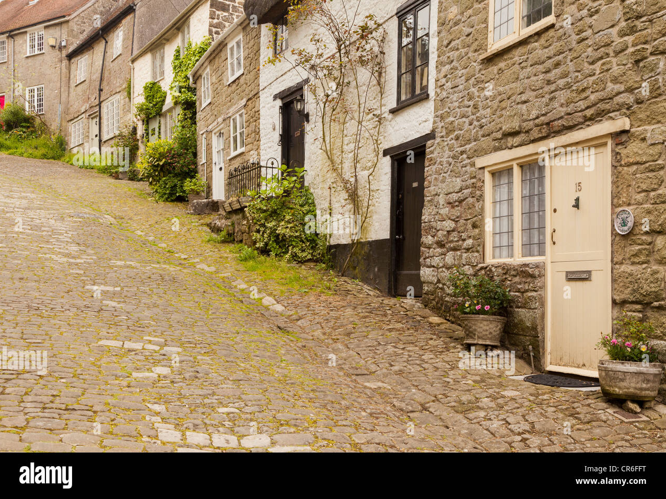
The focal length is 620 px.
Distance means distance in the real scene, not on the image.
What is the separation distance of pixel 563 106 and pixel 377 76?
4802 mm

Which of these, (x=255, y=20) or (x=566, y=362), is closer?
(x=566, y=362)

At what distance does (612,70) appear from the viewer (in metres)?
6.69

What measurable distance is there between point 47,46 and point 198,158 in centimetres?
1931

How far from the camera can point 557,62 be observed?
744 centimetres

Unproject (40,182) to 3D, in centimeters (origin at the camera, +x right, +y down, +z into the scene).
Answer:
(-1045, -238, 2217)

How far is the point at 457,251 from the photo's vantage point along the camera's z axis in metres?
9.17

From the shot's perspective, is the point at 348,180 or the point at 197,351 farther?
the point at 348,180

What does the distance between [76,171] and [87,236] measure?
49.7 ft

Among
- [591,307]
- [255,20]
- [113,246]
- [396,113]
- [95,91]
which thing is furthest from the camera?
[95,91]

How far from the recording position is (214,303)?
32.9ft

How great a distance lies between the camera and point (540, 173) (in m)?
7.86

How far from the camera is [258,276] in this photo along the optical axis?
39.6 ft

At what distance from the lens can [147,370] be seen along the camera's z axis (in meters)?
6.29

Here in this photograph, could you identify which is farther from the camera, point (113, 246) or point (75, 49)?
point (75, 49)

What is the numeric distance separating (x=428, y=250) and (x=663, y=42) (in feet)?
15.0

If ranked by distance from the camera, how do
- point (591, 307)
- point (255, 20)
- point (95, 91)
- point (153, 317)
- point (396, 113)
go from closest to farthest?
1. point (591, 307)
2. point (153, 317)
3. point (396, 113)
4. point (255, 20)
5. point (95, 91)

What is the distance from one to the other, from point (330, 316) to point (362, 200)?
306 centimetres

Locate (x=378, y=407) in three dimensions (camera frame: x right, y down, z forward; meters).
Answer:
(0.46, 1.57, 6.16)

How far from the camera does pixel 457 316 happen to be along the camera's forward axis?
29.7ft

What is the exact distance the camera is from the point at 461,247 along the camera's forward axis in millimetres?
9095

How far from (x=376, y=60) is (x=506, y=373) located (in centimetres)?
669

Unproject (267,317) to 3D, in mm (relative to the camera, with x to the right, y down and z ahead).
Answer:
(-1021, 1050, 9632)
